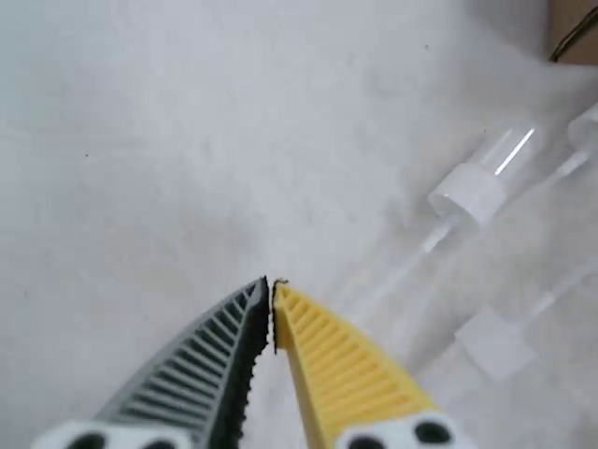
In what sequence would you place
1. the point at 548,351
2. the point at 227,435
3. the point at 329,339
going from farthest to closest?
the point at 548,351
the point at 329,339
the point at 227,435

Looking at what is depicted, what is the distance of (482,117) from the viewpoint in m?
0.171

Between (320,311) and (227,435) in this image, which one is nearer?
(227,435)

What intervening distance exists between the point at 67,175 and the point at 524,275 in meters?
0.192

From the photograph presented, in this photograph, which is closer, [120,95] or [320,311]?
[320,311]

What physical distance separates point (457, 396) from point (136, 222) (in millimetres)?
146

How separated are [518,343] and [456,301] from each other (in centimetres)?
2.7

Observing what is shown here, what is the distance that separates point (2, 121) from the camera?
18.6 cm

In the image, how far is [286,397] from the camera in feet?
0.548

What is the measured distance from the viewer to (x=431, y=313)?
166 mm

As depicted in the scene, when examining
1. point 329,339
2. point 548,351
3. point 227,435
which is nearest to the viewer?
point 227,435

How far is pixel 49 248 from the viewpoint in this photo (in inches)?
7.07

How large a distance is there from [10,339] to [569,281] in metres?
0.228

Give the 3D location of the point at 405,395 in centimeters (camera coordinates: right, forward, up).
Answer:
(2.2, 8.7, -3.5)

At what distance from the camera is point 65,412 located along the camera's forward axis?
0.174 m

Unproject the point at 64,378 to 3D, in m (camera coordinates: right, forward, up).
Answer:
(-0.098, 0.175, -0.063)

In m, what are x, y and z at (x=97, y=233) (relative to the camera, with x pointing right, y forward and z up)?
(-0.085, 0.178, -0.003)

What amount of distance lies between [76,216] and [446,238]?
0.154 meters

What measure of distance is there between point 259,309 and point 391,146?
0.090 metres

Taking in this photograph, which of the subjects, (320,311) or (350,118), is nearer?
(320,311)

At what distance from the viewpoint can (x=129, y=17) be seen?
186 mm

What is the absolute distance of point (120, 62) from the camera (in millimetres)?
184

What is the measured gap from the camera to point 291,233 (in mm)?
172
